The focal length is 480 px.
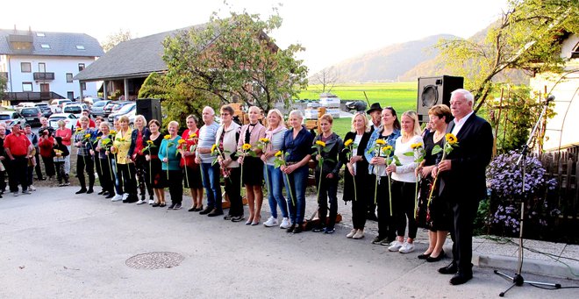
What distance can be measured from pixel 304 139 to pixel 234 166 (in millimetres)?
1559

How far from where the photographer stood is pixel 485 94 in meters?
11.8

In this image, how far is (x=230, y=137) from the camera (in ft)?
27.8

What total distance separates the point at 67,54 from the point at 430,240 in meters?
83.1

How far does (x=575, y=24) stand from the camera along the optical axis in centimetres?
999

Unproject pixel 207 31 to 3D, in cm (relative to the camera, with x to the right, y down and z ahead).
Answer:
(-242, -349, 1417)

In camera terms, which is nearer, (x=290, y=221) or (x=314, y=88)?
(x=290, y=221)

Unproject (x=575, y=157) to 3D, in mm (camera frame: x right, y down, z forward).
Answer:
(4571, 126, 7695)

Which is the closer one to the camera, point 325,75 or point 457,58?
point 457,58

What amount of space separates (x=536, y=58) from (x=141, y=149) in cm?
915

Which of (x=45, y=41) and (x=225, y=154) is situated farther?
(x=45, y=41)

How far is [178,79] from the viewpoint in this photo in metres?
14.5

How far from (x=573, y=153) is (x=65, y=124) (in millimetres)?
12889

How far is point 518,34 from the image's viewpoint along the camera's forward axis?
10.8 meters

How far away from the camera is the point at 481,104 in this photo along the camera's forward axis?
39.7 feet

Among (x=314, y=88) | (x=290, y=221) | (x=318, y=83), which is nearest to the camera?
(x=290, y=221)

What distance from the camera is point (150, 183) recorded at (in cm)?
1016

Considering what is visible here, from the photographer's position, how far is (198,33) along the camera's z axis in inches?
568

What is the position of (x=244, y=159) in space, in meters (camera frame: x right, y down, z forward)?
(-0.76, 0.16, 8.09)

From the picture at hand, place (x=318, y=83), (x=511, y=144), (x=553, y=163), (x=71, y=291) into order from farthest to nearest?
(x=318, y=83) > (x=511, y=144) > (x=553, y=163) > (x=71, y=291)

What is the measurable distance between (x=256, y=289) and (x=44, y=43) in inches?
3364

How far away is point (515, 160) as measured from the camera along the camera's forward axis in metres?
6.81

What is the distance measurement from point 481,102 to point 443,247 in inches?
274
